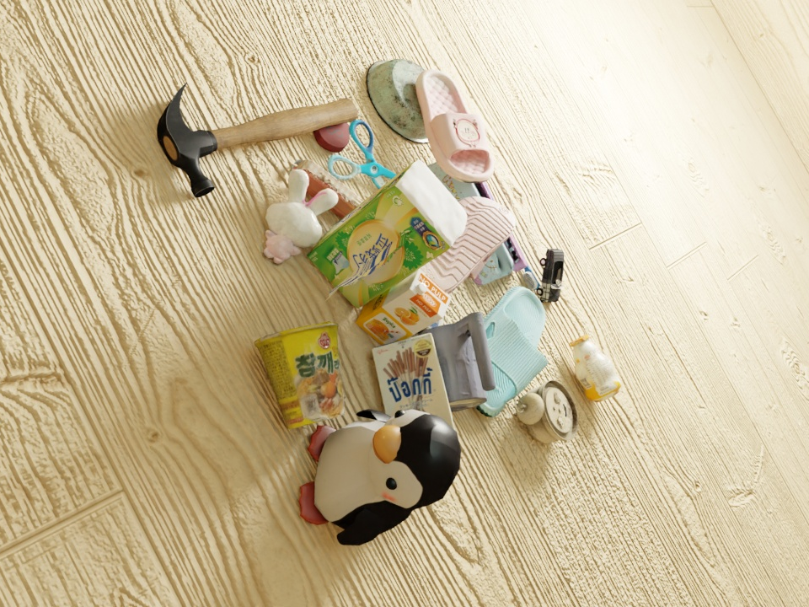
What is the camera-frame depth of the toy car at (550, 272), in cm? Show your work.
Edges: (553, 248), (547, 302)
True span parallel to the image plane ≈ 9.2 cm
Span in pixels = √((553 − 547)² + (302 − 248)²) = 54 px
Focal length ≈ 770 px
Distance from the camera = focal length × true span ÷ span in pixels = 770 × 9.2 ÷ 54 = 131.2 cm
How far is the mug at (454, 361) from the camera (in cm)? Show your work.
Edges: (448, 324), (477, 405)
True span parallel to the image plane ≈ 11.6 cm
Span in pixels = √((477 − 448)² + (405 − 324)²) = 86 px
Distance from the camera = focal length × true span ÷ span in pixels = 770 × 11.6 ÷ 86 = 103.9 cm
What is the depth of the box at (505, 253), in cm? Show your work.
Edges: (434, 163), (481, 285)
True span parallel to the image plane ≈ 21.2 cm
Span in pixels = √((481 − 434)² + (285 − 163)²) = 131 px
Distance from the camera = focal length × true span ÷ span in pixels = 770 × 21.2 ÷ 131 = 124.6 cm
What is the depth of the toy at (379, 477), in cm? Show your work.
Edges: (302, 486), (451, 485)
True span parallel to the image plane ≈ 16.6 cm
Span in pixels = √((451 − 302)² + (486 − 485)²) = 149 px
Distance from the camera = focal length × true span ÷ span in pixels = 770 × 16.6 ÷ 149 = 85.8 cm
